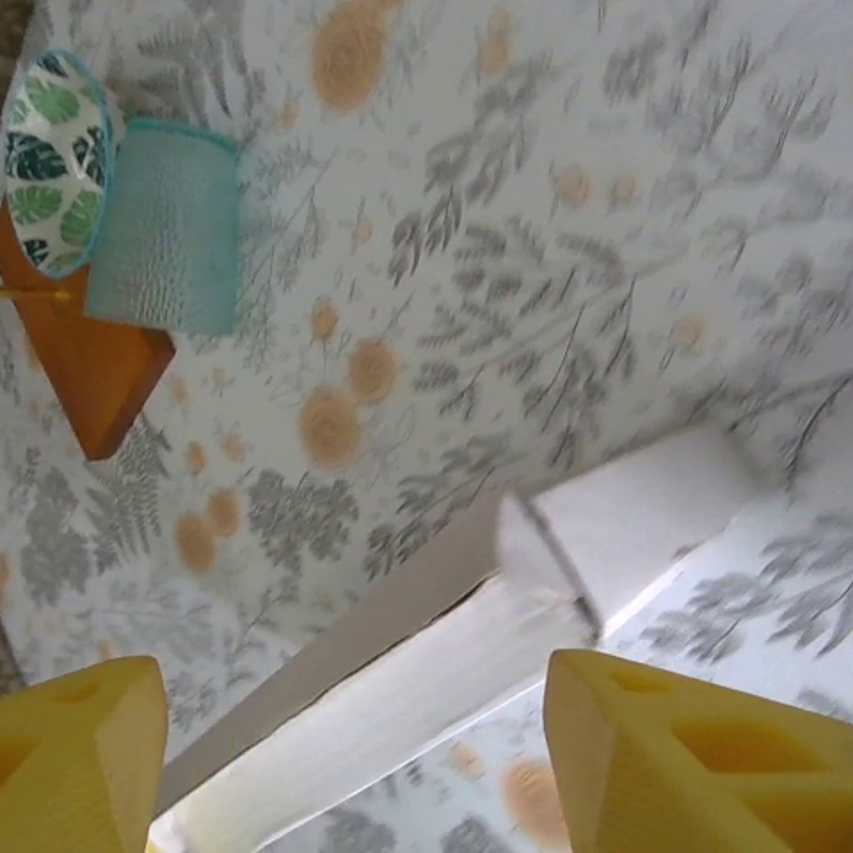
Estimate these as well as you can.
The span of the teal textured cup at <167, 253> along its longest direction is 9.7 centimeters.
